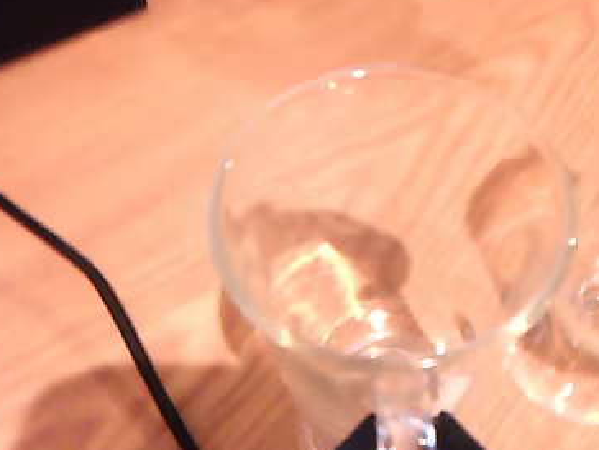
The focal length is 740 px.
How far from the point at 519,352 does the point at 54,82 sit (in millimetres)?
205

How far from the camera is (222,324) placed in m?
0.25

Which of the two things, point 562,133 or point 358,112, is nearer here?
point 358,112

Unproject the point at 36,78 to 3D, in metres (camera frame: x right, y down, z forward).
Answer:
(-0.101, -0.056, 0.310)

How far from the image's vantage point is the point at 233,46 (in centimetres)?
32.4

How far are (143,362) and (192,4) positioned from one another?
0.17 meters

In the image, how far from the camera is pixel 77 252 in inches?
10.41

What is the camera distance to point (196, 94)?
1.010 ft

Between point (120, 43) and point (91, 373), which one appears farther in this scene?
point (120, 43)

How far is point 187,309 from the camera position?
252 millimetres

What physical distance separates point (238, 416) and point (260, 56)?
158 millimetres

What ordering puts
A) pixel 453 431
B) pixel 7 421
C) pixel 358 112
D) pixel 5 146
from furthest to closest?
pixel 5 146, pixel 7 421, pixel 358 112, pixel 453 431

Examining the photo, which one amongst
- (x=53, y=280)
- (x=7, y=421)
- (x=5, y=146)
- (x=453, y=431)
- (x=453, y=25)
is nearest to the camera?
(x=453, y=431)

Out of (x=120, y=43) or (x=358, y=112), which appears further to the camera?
(x=120, y=43)

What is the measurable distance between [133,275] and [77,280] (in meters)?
0.02

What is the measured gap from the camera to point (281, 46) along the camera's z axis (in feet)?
1.07

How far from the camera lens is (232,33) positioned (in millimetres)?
329

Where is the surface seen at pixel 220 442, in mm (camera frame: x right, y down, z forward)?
(-24, 66, 226)

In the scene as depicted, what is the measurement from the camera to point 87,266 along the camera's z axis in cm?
26.0

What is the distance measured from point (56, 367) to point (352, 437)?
0.15 m

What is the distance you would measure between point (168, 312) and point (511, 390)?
0.382 feet

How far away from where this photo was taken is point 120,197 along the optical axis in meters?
0.28

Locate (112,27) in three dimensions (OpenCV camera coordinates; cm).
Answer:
(-7.6, -8.1, 32.8)
